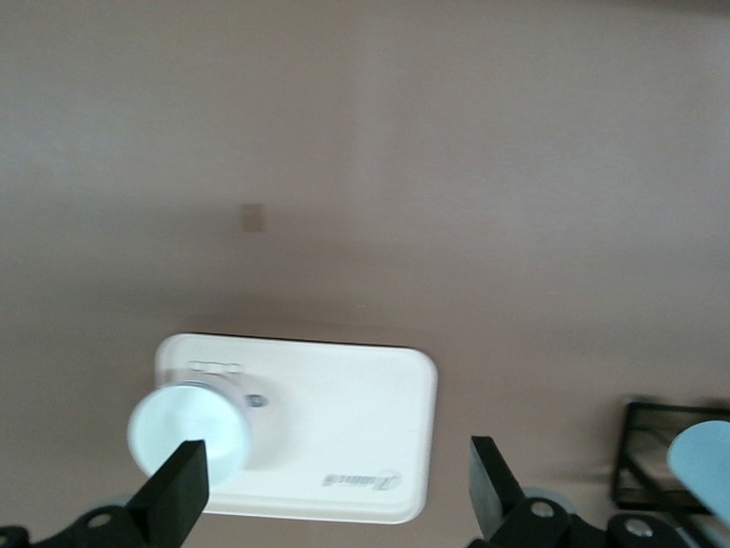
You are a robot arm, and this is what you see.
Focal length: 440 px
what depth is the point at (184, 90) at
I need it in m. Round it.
0.44 metres
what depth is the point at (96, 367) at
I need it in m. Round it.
0.50 metres
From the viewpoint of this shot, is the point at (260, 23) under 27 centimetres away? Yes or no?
no
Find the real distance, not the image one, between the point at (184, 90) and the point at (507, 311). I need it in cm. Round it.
41 centimetres
